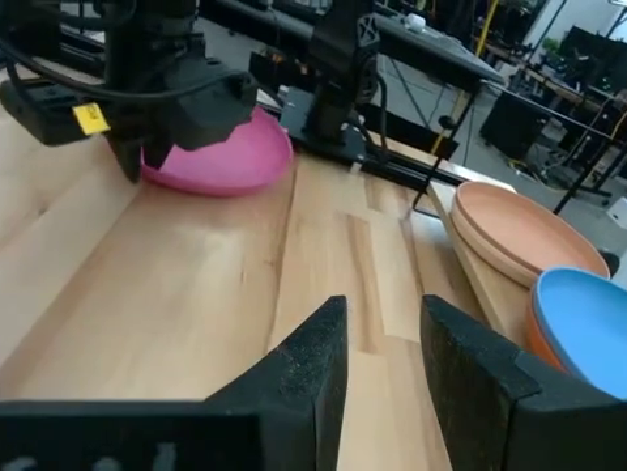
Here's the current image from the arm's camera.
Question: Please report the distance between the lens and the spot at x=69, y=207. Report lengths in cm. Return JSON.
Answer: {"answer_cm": 34.4}

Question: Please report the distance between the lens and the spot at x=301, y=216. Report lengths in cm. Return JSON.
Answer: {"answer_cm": 44.9}

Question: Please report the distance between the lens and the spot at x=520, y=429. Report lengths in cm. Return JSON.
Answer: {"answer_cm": 5.4}

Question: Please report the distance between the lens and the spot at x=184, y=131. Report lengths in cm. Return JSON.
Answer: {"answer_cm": 30.3}

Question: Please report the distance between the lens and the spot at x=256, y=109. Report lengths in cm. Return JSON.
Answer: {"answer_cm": 54.5}

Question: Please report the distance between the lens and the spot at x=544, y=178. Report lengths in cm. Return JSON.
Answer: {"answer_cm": 399.0}

